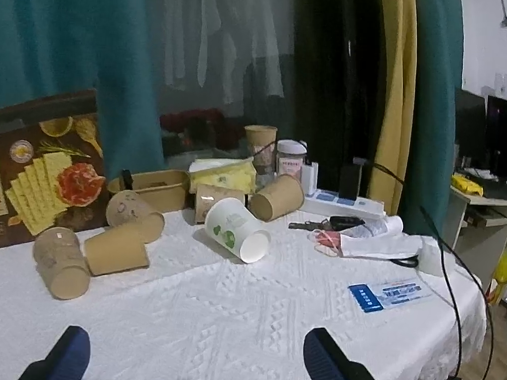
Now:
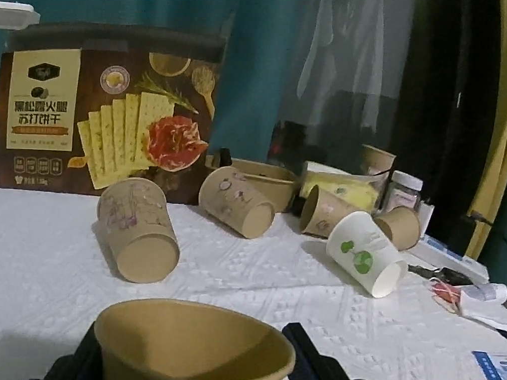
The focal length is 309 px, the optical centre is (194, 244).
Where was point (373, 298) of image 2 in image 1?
[247, 264]
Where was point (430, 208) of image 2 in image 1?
[311, 167]
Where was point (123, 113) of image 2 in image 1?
[35, 174]
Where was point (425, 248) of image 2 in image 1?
[314, 203]
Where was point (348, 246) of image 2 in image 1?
[217, 229]
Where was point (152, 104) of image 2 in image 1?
[54, 161]
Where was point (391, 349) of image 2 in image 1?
[255, 301]
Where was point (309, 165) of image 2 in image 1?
[192, 165]
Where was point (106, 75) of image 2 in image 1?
[14, 150]
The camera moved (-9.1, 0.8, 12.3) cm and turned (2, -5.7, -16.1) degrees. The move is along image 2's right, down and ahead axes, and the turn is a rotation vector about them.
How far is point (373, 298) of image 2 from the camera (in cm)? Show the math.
In image 1: (247, 264)
Lens distortion: too large to triangulate
Depth by eye: about 29.6 cm
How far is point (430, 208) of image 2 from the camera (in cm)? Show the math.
In image 1: (311, 167)
Lens distortion: too large to triangulate
Depth by eye: about 41.2 cm
